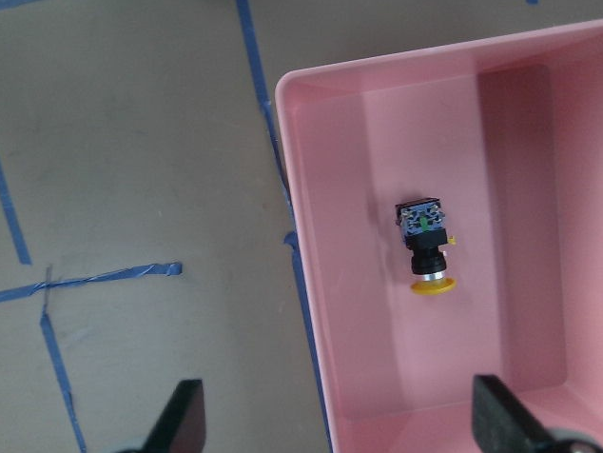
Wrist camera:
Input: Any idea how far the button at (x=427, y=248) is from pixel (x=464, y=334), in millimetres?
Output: Best guess: 105 mm.
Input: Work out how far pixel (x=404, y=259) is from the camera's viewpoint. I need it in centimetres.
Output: Estimated at 39.4 cm.
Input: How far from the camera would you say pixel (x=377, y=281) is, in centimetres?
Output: I'd say 39.7 cm.
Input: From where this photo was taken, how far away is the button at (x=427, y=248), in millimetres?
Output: It's roughly 363 mm from the lens.
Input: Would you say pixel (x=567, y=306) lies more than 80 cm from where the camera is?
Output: No.
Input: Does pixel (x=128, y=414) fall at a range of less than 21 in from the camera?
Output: Yes.
